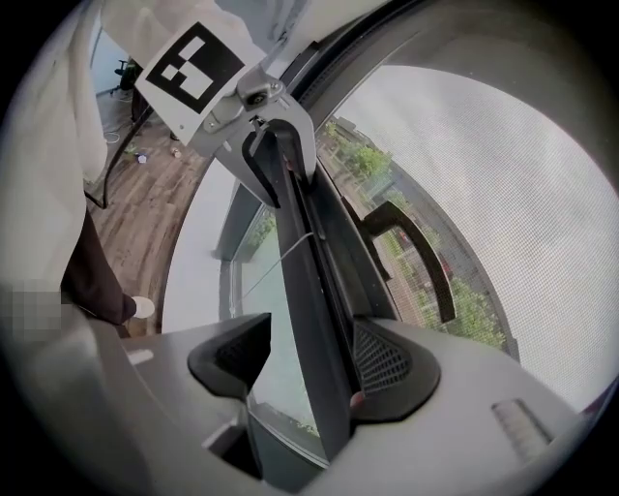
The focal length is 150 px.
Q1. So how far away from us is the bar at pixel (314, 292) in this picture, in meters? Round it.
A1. Around 0.11m.

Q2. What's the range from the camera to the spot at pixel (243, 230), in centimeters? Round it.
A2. Roughly 72cm.

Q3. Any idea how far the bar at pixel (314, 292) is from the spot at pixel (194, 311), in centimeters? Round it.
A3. Straight line: 93cm.

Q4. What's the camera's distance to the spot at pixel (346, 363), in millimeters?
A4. Around 83mm.

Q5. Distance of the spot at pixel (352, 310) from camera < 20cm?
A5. Yes

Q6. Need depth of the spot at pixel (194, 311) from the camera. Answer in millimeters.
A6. Roughly 659mm from the viewpoint.

